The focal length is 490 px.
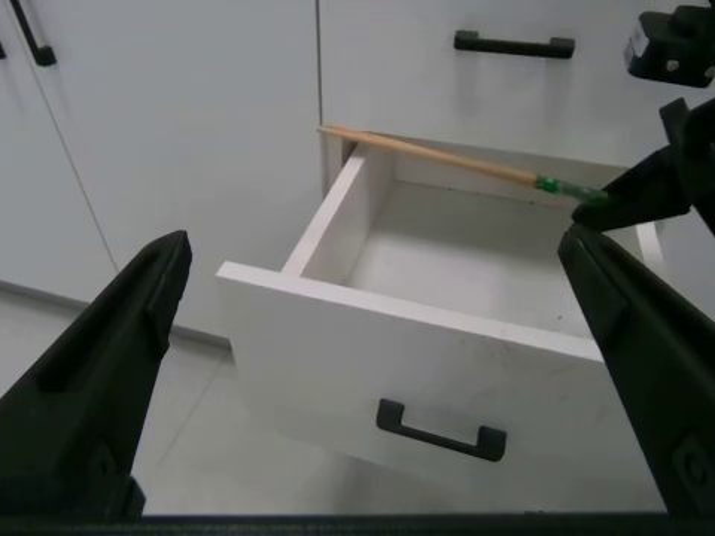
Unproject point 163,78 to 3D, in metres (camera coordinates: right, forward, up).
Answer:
(-0.225, 0.561, 0.219)

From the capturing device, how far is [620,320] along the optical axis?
107 millimetres

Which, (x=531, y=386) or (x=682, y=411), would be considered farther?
(x=531, y=386)

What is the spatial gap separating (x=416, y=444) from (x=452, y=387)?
0.282 feet

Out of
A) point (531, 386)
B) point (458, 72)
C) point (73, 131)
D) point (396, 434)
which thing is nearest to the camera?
point (531, 386)

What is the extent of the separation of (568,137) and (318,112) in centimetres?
25.9

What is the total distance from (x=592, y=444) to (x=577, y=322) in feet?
0.750

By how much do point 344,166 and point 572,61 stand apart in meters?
0.262

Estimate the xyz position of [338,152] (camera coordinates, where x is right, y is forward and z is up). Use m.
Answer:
(-0.023, 0.578, 0.135)

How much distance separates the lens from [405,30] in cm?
46.5

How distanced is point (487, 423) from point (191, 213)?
1.600 feet

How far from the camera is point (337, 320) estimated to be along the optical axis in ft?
1.154

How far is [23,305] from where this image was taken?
997 millimetres

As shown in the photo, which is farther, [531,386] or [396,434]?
[396,434]

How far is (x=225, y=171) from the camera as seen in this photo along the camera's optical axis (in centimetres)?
61.9

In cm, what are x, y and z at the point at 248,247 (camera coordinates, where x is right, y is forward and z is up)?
(-15.6, 68.8, 2.8)

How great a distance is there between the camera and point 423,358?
1.156 ft

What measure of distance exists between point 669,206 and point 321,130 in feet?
1.160

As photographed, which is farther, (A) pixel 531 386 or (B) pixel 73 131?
(B) pixel 73 131

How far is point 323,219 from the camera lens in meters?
0.486

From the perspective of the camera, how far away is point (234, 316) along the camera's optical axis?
1.232 feet

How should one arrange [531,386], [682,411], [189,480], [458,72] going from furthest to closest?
1. [189,480]
2. [458,72]
3. [531,386]
4. [682,411]

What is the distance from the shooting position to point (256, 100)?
0.547 m
